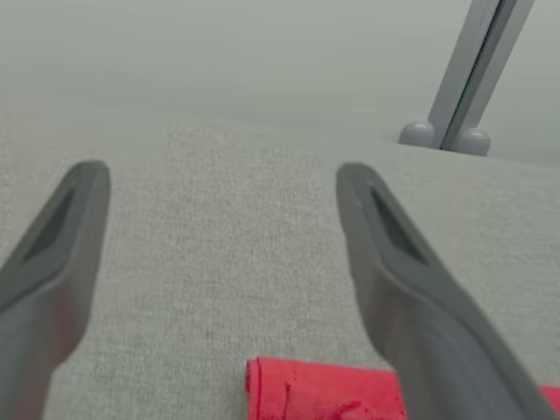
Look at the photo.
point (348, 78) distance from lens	688 mm
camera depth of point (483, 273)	317 mm
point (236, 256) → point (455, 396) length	227 mm
